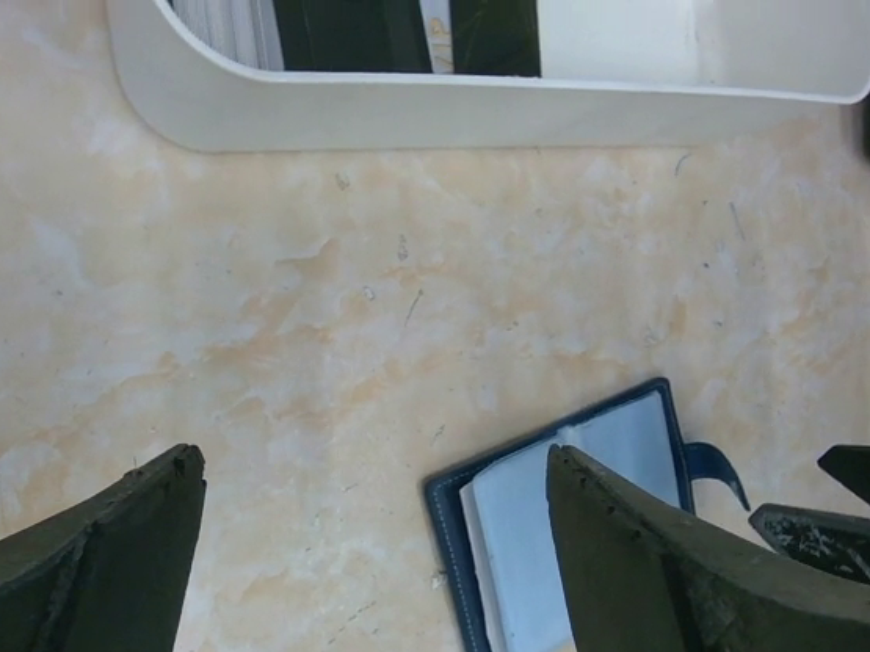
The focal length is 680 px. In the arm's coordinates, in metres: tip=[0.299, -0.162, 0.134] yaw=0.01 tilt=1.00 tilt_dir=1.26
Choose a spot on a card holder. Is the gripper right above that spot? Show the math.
Card holder: at (701, 463)
Going straight down, the gripper lands at: (234, 442)
Offset right in the picture ≈ 0.264 m
Offset up in the picture ≈ -0.016 m
Picture right, in the arm's axes = (cos(yaw), sin(yaw)) = (cos(0.01), sin(0.01)) = (1.000, 0.010)
Picture up, in the arm's axes = (-sin(yaw), cos(yaw)) = (-0.010, 1.000)
Move = offset right · picture right + offset up · picture up = 0.264 · (1.000, 0.010) + (-0.016) · (-0.010, 1.000) = (0.264, -0.013) m
Goal = tip + move = (0.299, -0.162) + (0.264, -0.013) = (0.563, -0.175) m
Length of the move = √(0.264² + (-0.013)²) = 0.264 m
Lined up (within 0.02 m)? 0.264 ≥ 0.02, so no
